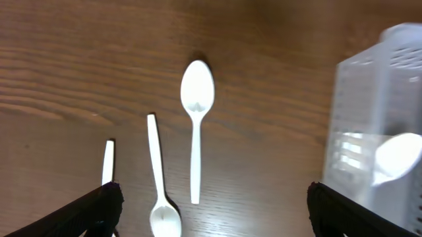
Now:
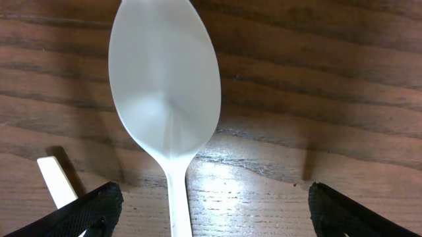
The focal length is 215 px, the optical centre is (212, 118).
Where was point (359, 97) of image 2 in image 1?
[262, 98]
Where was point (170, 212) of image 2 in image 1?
[191, 145]
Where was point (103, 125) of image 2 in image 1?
[171, 105]
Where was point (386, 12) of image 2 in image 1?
[265, 71]
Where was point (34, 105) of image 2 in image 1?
[150, 96]
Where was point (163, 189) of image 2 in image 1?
[189, 134]
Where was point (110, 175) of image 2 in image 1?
[169, 126]
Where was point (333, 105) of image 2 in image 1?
[253, 100]
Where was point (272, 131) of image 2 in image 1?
[232, 110]
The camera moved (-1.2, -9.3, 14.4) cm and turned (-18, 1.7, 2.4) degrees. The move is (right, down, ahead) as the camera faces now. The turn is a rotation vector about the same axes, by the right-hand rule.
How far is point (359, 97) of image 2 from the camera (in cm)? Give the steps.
Same point in image 1: (262, 98)
Lens distortion: small
Corrected for the turn = (262, 98) rotated by (18, -1.7, -2.4) degrees = (257, 24)
Shift in x = 257 − 359 = -102 px
Pixels from centre = 257 − 212 = 45 px
Depth = (focal length × move right − pixels from centre × move ahead) ÷ shift = (215 × (-1.2) − 45 × 14.4) ÷ (-102) = (-258 − 648) ÷ (-102) = -906 ÷ (-102) = 8.9 cm
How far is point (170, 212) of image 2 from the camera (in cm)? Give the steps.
Same point in image 1: (191, 145)
Lens distortion: small
Corrected for the turn = (191, 145) rotated by (18, -1.7, -2.4) degrees = (184, 78)
Shift in y = 78 − 212 = -134 px
Pixels from centre = 78 − 118 = -40 px
Depth = (focal length × move down − pixels from centre × move ahead) ÷ shift = (215 × (-9.3) − (-40) × 14.4) ÷ (-134) = (-1999.5 − (-576)) ÷ (-134) = -1423.5 ÷ (-134) = 10.6 cm
